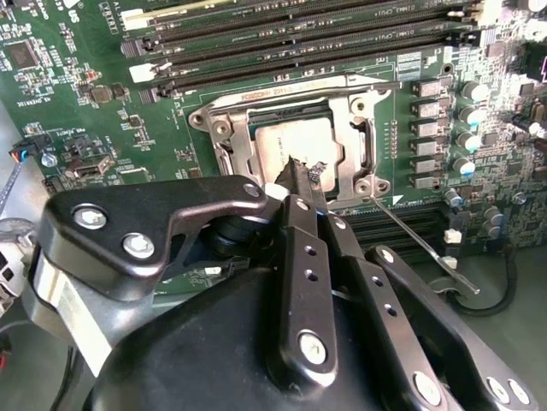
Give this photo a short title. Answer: Robot gripper over a computer motherboard
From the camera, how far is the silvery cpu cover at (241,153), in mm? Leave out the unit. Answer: 177
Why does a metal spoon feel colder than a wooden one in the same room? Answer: Metal conducts heat away from your hand faster than wood does.
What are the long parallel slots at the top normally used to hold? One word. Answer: Memory
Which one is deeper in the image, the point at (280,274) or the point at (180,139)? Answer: point at (180,139)
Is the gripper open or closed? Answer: It looks closed or nearly closed, with its fingertips close together.
